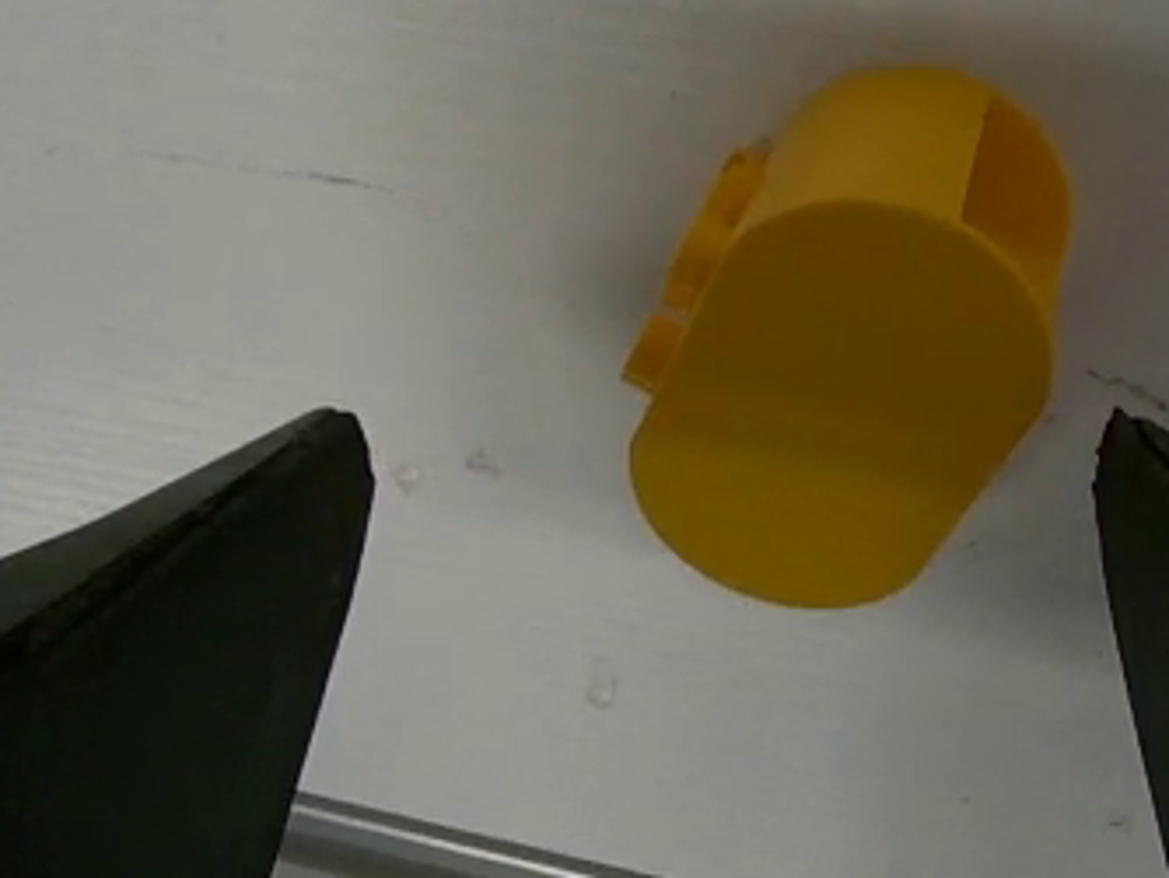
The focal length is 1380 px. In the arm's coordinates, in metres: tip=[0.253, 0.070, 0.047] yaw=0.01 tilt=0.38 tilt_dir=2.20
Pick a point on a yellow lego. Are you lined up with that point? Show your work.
Yellow lego: at (855, 348)
Spot straight below the gripper: (746, 409)
Gap right in the image ≈ 0.012 m
Gap up in the image ≈ 0.011 m
Image right, in the arm's axes = (cos(yaw), sin(yaw)) = (cos(0.01), sin(0.01)) = (1.000, 0.010)
Image up, in the arm's axes = (-sin(yaw), cos(yaw)) = (-0.010, 1.000)
Move = gap right × image right + gap up × image up = 0.012 × (1.000, 0.010) + 0.011 × (-0.010, 1.000) = (0.012, 0.011) m
New position = tip + move = (0.253, 0.070) + (0.012, 0.011) = (0.265, 0.081) m
Length of the move = √(0.012² + 0.011²) = 0.016 m
Lined up (within 0.02 m)? 0.016 < 0.02, so yes
